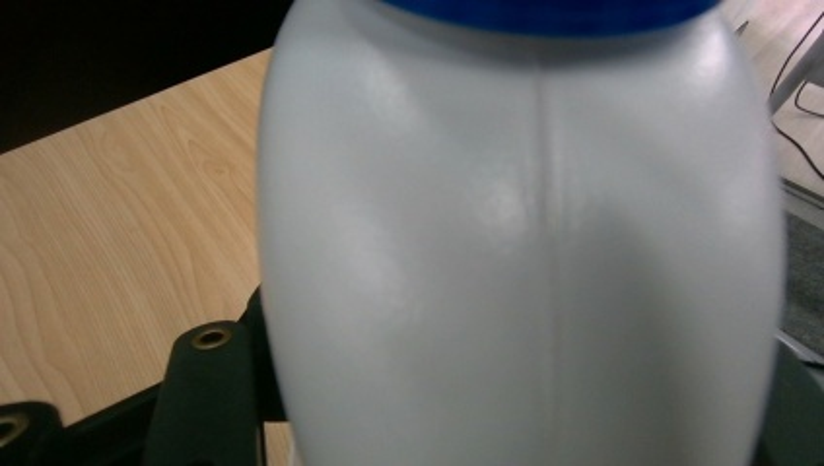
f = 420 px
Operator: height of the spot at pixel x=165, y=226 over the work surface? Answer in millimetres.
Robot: 0
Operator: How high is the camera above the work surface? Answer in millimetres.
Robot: 285
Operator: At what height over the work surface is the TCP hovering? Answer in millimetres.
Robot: 190
